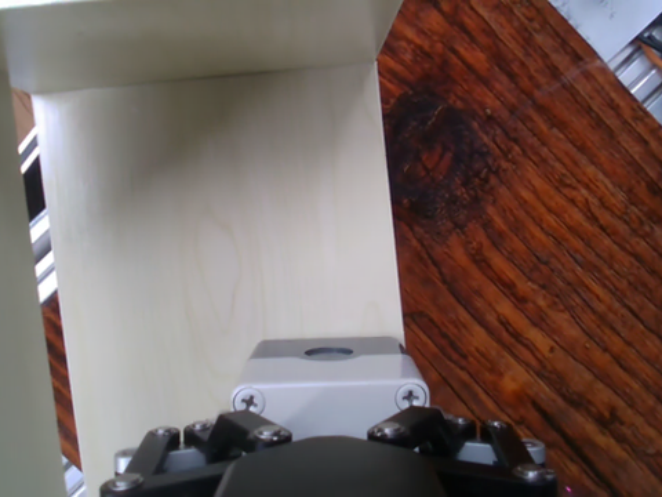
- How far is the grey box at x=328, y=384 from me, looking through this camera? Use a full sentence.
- The grey box at x=328, y=384 lies at roughly 23.6 cm from the camera.
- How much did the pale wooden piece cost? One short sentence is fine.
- I can't tell its price from the photo.
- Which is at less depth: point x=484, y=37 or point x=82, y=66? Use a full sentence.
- Between point x=484, y=37 and point x=82, y=66, the one closer to the camera is point x=82, y=66.
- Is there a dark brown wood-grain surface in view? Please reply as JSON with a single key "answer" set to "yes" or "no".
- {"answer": "yes"}
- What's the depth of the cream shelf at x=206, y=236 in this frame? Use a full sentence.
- From the viewpoint of this photo, the cream shelf at x=206, y=236 is 30.8 cm away.
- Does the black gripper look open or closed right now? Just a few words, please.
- It looks open.
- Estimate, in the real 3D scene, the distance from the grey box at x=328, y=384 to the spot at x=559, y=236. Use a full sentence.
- The real-world distance between the grey box at x=328, y=384 and the spot at x=559, y=236 is approximately 41.1 cm.
